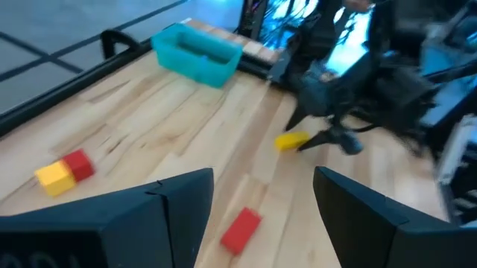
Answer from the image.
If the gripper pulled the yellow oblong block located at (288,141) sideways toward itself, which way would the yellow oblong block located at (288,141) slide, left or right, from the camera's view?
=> Left
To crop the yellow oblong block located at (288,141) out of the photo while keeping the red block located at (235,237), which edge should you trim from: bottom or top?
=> Top
